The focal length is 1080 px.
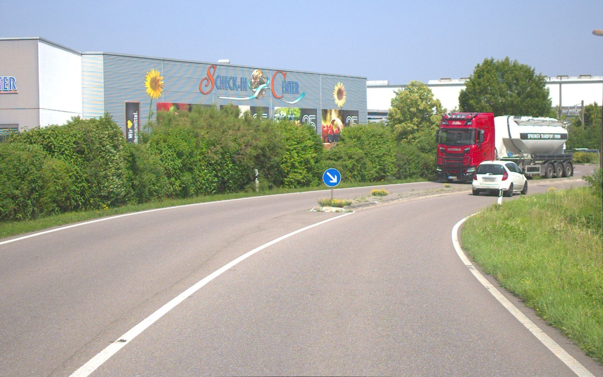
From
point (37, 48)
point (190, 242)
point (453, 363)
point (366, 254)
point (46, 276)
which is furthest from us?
point (37, 48)

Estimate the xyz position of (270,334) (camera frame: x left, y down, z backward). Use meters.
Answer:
(0.27, 1.38, -9.94)

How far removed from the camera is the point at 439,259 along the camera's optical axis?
61.7 feet

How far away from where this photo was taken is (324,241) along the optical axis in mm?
21940

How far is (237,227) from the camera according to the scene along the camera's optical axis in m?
25.3

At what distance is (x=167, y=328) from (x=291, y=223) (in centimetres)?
1760

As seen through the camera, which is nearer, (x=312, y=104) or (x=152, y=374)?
(x=152, y=374)

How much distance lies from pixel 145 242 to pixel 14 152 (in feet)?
18.5

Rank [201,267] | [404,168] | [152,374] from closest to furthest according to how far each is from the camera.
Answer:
[152,374] → [201,267] → [404,168]

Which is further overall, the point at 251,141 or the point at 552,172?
the point at 552,172

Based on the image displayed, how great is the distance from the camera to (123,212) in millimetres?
29170

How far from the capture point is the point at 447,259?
18788mm

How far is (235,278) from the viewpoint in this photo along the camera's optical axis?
14.6 m

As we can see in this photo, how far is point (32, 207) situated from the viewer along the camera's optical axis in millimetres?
25295

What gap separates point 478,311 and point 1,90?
131ft

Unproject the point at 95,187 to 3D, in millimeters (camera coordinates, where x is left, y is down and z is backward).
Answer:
(5624, 74, -29572)

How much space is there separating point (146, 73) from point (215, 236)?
3704cm

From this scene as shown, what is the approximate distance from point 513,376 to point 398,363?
97 cm

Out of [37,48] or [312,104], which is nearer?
[37,48]

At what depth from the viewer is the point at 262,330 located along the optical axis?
10095mm

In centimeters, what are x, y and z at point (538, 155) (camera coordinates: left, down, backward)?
(-1442, -174, -6503)

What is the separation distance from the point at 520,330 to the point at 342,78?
217 ft

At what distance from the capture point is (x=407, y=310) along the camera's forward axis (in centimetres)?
1191
